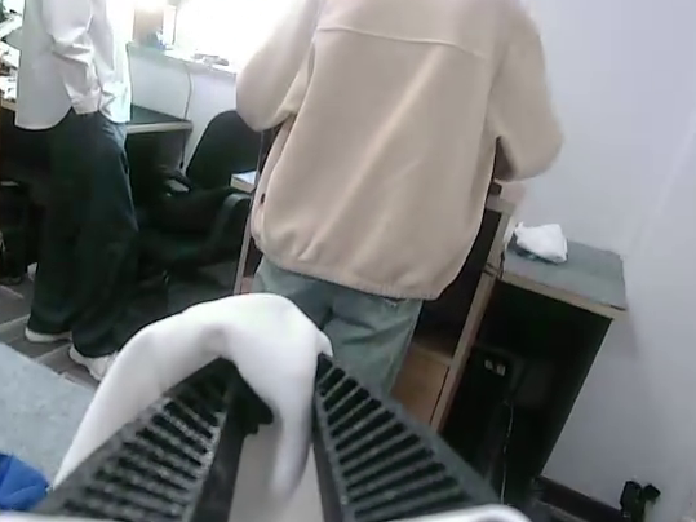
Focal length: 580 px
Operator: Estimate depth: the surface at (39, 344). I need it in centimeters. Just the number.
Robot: 191.1
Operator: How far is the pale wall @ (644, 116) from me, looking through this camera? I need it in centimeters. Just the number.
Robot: 152.7
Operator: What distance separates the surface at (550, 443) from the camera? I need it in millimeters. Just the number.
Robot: 1678
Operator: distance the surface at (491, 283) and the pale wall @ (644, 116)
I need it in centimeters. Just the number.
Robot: 65.9
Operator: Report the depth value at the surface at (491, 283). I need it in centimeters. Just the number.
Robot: 126.8
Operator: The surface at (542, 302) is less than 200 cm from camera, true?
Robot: yes
